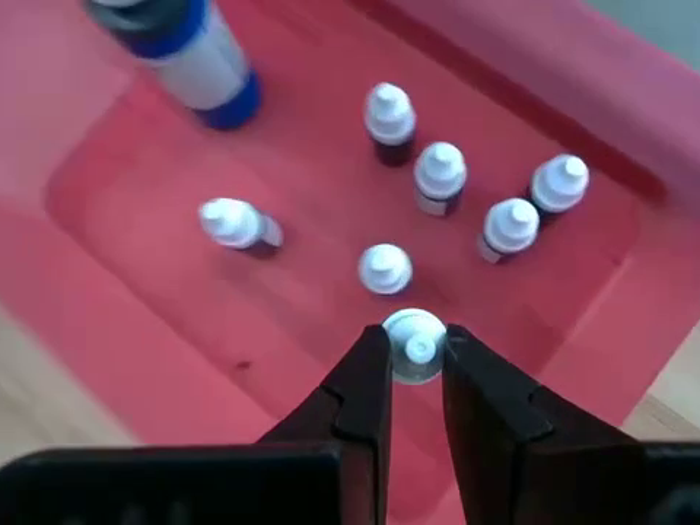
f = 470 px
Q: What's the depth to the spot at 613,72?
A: Measured from the camera, the spot at 613,72 is 151 millimetres away.
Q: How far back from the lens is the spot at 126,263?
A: The range from the camera to the spot at 126,263 is 221 millimetres.
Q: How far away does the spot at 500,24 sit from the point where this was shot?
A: The camera is separated from the spot at 500,24 by 173 millimetres.
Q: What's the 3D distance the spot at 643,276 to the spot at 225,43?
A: The distance separating the spot at 643,276 and the spot at 225,43 is roughly 184 millimetres.
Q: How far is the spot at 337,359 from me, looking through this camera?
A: The image puts the spot at 337,359 at a depth of 198 millimetres.
